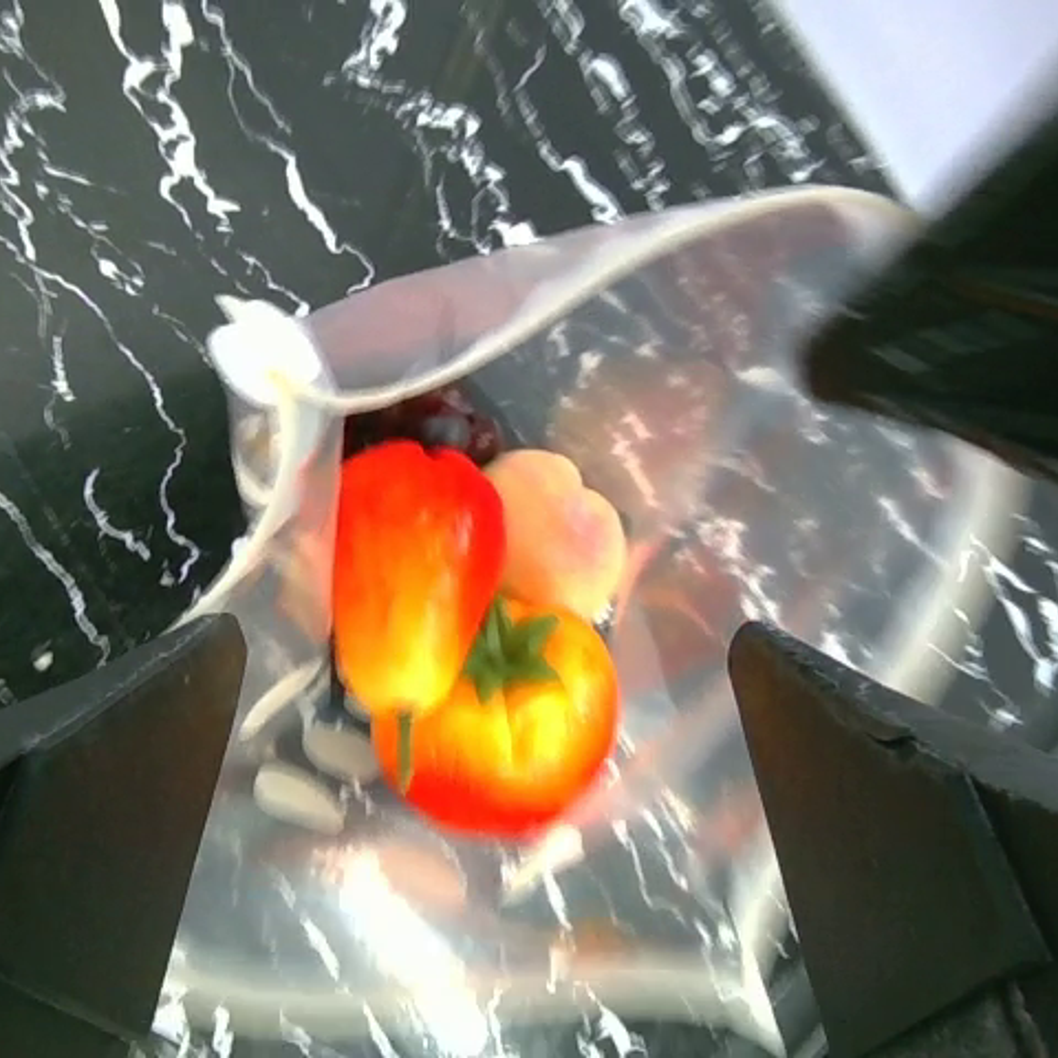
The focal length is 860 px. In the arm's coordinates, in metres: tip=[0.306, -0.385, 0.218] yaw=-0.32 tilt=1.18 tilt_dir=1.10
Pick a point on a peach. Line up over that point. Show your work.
Peach: pixel (565, 560)
Going straight down, the gripper lands at: (317, 720)
Error right in the image: about 0.075 m
Error up in the image: about 0.056 m
Image right, in the arm's axes = (cos(yaw), sin(yaw)) = (cos(-0.32), sin(-0.32)) = (0.949, -0.315)
Image up, in the arm's axes = (-sin(yaw), cos(yaw)) = (0.315, 0.949)
Move = error right * image right + error up * image up = 0.075 * (0.949, -0.315) + 0.056 * (0.315, 0.949) = (0.089, 0.030) m
New position = tip + move = (0.306, -0.385) + (0.089, 0.030) = (0.395, -0.355) m
Distance to move = sqrt(0.089^2 + 0.030^2) = 0.094 m
Already lined up (within 0.02 m)? 0.094 >= 0.02, so no
